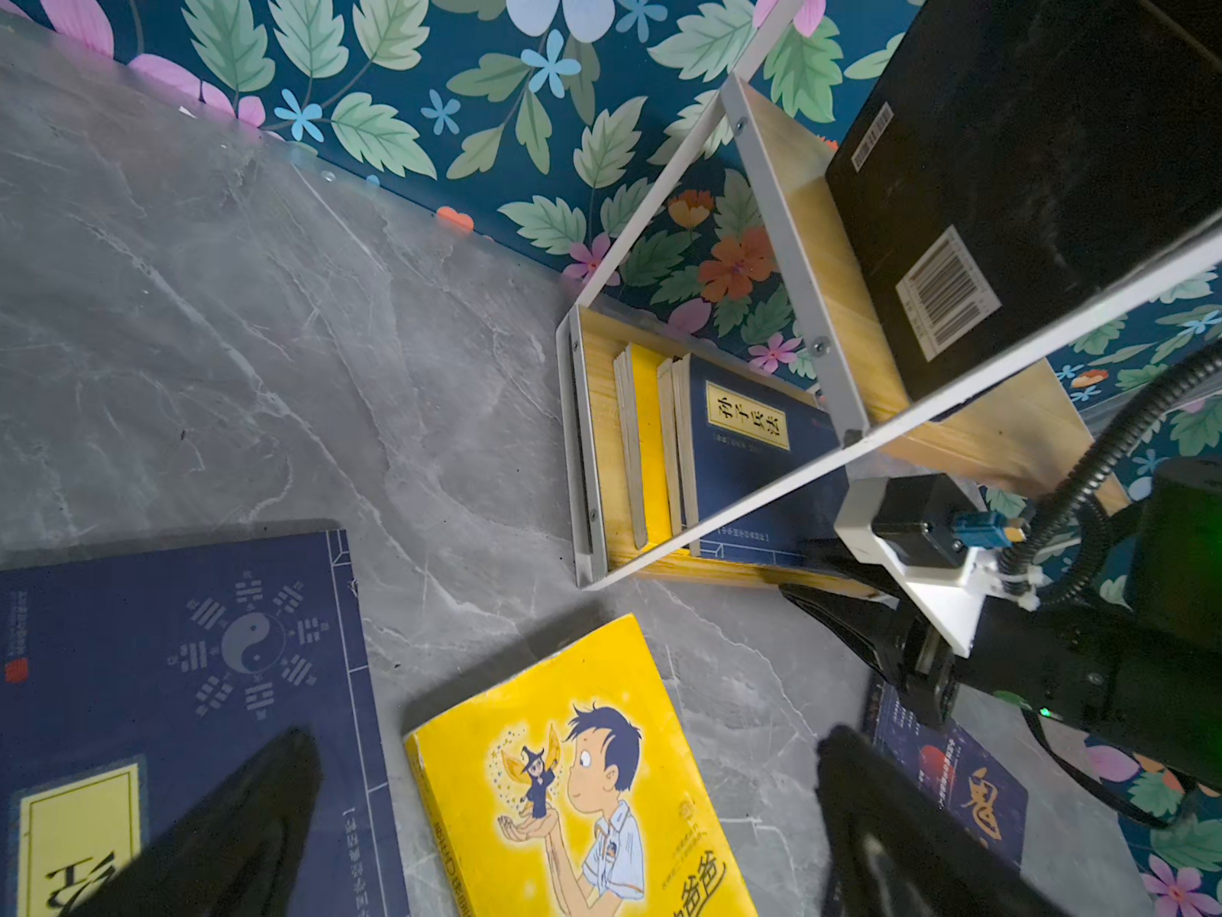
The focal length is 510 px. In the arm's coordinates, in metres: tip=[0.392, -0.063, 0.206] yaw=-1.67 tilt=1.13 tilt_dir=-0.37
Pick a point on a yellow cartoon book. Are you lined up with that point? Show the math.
Yellow cartoon book: at (573, 819)
Where the gripper would land if it went straight down: (359, 803)
Offset right in the image ≈ 0.107 m
Offset up in the image ≈ -0.005 m
Image right, in the arm's axes = (cos(yaw), sin(yaw)) = (cos(-1.67), sin(-1.67)) = (-0.099, -0.995)
Image up, in the arm's axes = (-sin(yaw), cos(yaw)) = (0.995, -0.099)
Move = offset right · image right + offset up · image up = 0.107 · (-0.099, -0.995) + (-0.005) · (0.995, -0.099) = (-0.016, -0.106) m
New position = tip + move = (0.392, -0.063) + (-0.016, -0.106) = (0.376, -0.169) m
Distance to move = √((-0.016)² + (-0.106)²) = 0.107 m
Lined up (within 0.02 m)? 0.107 ≥ 0.02, so no
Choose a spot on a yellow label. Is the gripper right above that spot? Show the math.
Yellow label: at (84, 816)
Where the gripper would land if it went straight down: (359, 803)
Offset right in the image ≈ -0.092 m
Offset up in the image ≈ -0.005 m
Image right, in the arm's axes = (cos(yaw), sin(yaw)) = (cos(-1.67), sin(-1.67)) = (-0.099, -0.995)
Image up, in the arm's axes = (-sin(yaw), cos(yaw)) = (0.995, -0.099)
Move = offset right · image right + offset up · image up = -0.092 · (-0.099, -0.995) + (-0.005) · (0.995, -0.099) = (0.004, 0.092) m
New position = tip + move = (0.392, -0.063) + (0.004, 0.092) = (0.396, 0.029) m
Distance to move = √(0.004² + 0.092²) = 0.092 m
Lined up (within 0.02 m)? 0.092 ≥ 0.02, so no
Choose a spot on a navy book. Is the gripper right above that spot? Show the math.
Navy book: at (145, 663)
Where the gripper would land if it went straight down: (359, 803)
Offset right in the image ≈ -0.093 m
Offset up in the image ≈ 0.043 m
Image right, in the arm's axes = (cos(yaw), sin(yaw)) = (cos(-1.67), sin(-1.67)) = (-0.099, -0.995)
Image up, in the arm's axes = (-sin(yaw), cos(yaw)) = (0.995, -0.099)
Move = offset right · image right + offset up · image up = -0.093 · (-0.099, -0.995) + 0.043 · (0.995, -0.099) = (0.052, 0.088) m
New position = tip + move = (0.392, -0.063) + (0.052, 0.088) = (0.444, 0.025) m
Distance to move = √(0.052² + 0.088²) = 0.102 m
Lined up (within 0.02 m)? 0.102 ≥ 0.02, so no
